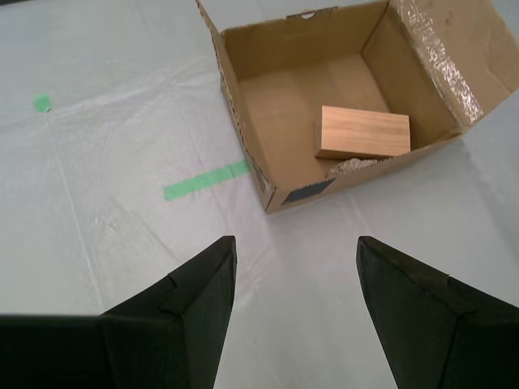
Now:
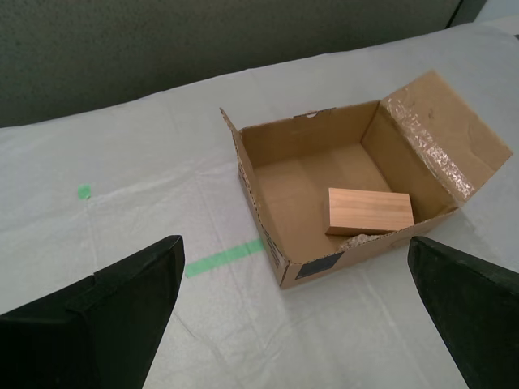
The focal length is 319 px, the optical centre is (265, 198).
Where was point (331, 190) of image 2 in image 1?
[324, 108]
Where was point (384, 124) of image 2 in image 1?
[391, 31]
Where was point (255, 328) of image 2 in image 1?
[239, 252]
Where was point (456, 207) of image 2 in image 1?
[460, 132]
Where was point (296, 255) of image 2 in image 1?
[283, 181]
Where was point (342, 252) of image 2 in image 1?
[333, 179]
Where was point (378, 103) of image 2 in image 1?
[387, 3]
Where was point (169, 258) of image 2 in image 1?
on the gripper
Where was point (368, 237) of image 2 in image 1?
[361, 161]
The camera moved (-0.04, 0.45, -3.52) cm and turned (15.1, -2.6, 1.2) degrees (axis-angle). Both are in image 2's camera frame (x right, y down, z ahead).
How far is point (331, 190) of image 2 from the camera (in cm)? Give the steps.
Match in image 1: (324, 108)
Lens distortion: small
With the camera's turn undone = (324, 108) rotated by (-15.1, 2.6, -1.2) degrees = (336, 193)
Parallax in x = 336 - 331 = 5 px, too small to triangulate
Estimated depth ~ 45.9 cm
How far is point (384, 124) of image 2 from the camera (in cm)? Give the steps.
Match in image 1: (391, 31)
Lens distortion: small
With the camera's turn undone = (391, 31) rotated by (-15.1, 2.6, -1.2) degrees = (393, 123)
Parallax in x = 393 - 384 = 9 px, too small to triangulate
Estimated depth ~ 48.1 cm
